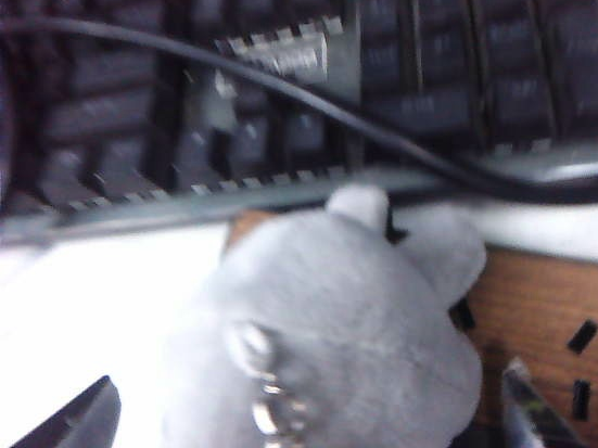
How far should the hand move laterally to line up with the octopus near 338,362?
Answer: Estimate: 7 millimetres to the right.
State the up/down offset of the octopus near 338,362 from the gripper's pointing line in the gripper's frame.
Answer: It's 17 millimetres up.
